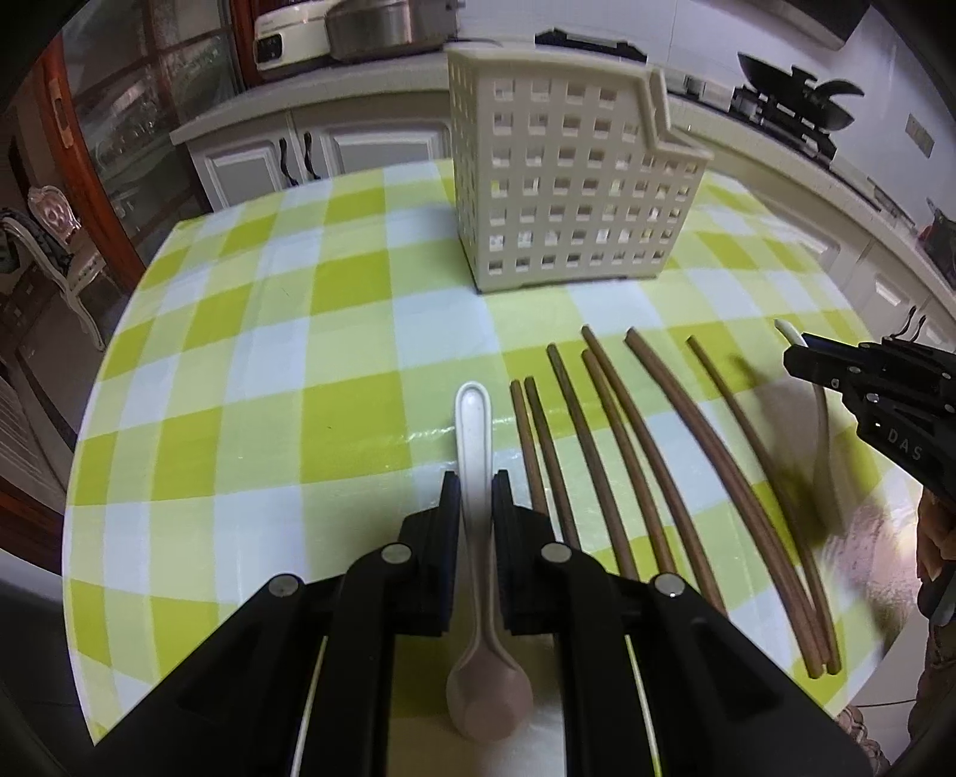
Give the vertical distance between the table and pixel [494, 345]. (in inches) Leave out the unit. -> 0.0
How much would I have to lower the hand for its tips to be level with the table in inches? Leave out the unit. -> 1.3
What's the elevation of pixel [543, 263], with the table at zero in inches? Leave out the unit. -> 0.8
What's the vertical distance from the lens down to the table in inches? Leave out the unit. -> 6.4
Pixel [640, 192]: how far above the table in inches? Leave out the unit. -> 2.9
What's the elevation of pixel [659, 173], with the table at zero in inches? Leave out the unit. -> 3.5
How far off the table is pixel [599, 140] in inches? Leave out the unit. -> 4.2
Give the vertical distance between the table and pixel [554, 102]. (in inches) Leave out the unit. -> 4.9
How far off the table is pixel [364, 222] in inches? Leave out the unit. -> 0.0
